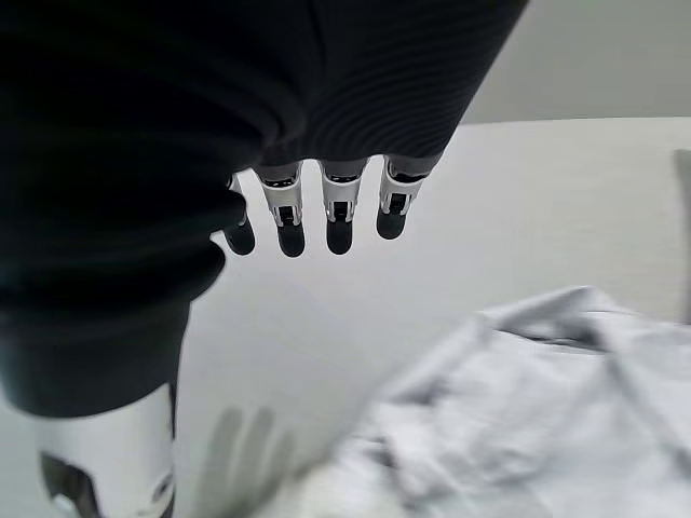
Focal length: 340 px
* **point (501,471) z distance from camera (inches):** 9
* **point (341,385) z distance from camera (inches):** 11
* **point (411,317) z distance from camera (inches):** 12
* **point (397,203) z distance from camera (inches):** 6
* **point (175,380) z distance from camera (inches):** 3
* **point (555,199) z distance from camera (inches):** 13
